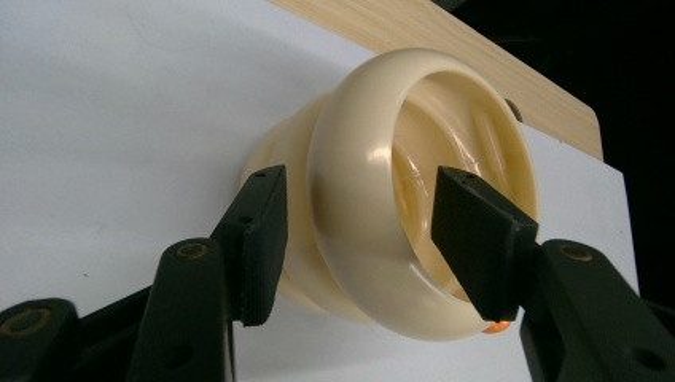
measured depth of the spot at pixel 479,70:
13 in
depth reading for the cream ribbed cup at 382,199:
3 in
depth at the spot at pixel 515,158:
6 in
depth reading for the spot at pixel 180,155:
6 in
